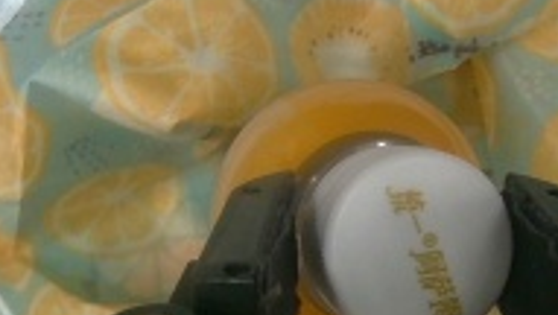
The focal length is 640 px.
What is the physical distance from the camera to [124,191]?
233 mm

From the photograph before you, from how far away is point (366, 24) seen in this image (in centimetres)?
19.7

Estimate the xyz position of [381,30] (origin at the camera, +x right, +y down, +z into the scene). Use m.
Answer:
(0.032, -0.039, 0.197)

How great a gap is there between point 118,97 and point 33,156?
43mm

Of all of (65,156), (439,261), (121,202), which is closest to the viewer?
(439,261)

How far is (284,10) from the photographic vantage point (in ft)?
0.607

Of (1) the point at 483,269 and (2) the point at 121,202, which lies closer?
(1) the point at 483,269

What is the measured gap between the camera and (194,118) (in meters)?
0.160

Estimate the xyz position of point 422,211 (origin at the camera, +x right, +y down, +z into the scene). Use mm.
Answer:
(20, 8, 88)

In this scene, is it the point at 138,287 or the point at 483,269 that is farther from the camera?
the point at 138,287

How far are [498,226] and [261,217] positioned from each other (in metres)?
0.034

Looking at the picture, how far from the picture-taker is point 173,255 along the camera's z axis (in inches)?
9.48

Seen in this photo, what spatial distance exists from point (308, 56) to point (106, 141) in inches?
2.62

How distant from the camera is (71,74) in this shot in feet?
0.535

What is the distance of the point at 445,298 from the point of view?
0.284 ft

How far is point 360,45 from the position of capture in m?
0.198

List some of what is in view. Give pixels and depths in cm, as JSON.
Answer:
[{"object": "white cap", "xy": [404, 255], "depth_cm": 8.7}, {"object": "bag", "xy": [156, 68], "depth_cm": 16.3}]

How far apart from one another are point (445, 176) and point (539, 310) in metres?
0.022
